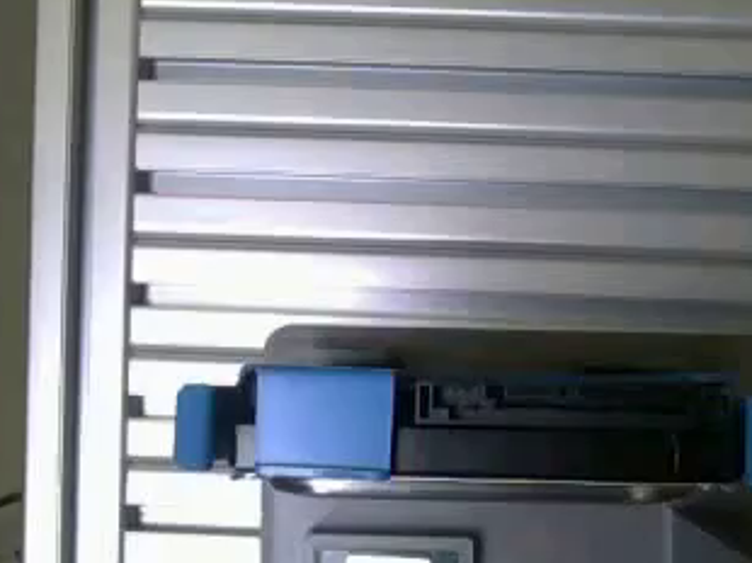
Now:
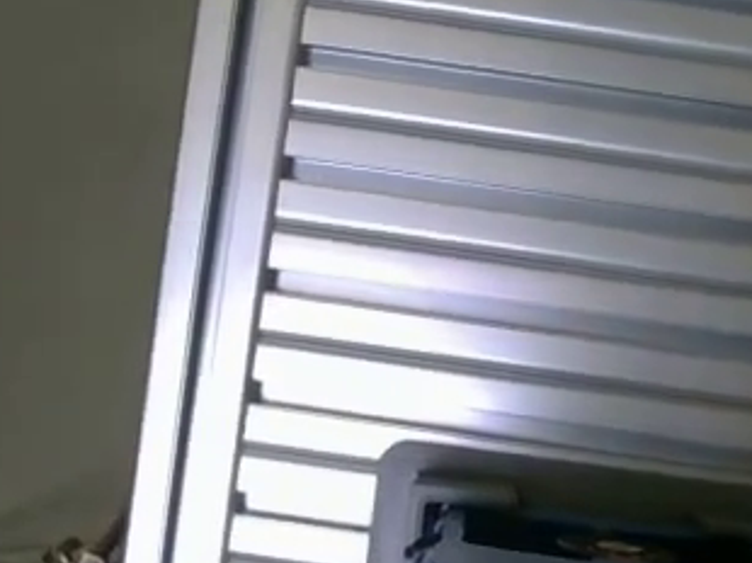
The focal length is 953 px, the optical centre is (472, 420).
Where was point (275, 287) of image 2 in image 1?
[147, 189]
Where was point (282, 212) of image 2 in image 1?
[145, 114]
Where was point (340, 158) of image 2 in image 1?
[198, 55]
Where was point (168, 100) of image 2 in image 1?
hidden
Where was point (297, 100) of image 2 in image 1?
[147, 2]
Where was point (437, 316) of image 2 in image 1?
[314, 201]
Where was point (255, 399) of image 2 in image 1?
[139, 303]
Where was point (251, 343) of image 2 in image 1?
[127, 248]
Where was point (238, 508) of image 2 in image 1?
[137, 415]
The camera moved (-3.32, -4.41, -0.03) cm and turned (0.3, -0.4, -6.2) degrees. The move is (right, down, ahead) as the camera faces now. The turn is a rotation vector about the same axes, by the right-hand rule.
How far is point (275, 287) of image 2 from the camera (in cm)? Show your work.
In image 1: (147, 189)
Lens distortion: small
Without the rotation = (147, 189) rotated by (-0.3, 0.4, 6.2) degrees = (181, 162)
Disparity in y = 162 - 287 = -125 px
Pixels from centre = 162 - 420 = -258 px
Depth = (focal length * move down - pixels from centre * move ahead) / disparity = (953 * (-4.41) - (-258) * (-0.03)) / (-125) = (-4202.73 - 7.74) / (-125) = -4210.47 / (-125) = 33.7 cm
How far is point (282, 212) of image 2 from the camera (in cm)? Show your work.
In image 1: (145, 114)
Lens distortion: small
Without the rotation = (145, 114) rotated by (-0.3, 0.4, 6.2) degrees = (187, 87)
Disparity in y = 87 - 212 = -125 px
Pixels from centre = 87 - 420 = -333 px
Depth = (focal length * move down - pixels from centre * move ahead) / disparity = (953 * (-4.41) - (-333) * (-0.03)) / (-125) = (-4202.73 - 9.99) / (-125) = -4212.72 / (-125) = 33.7 cm
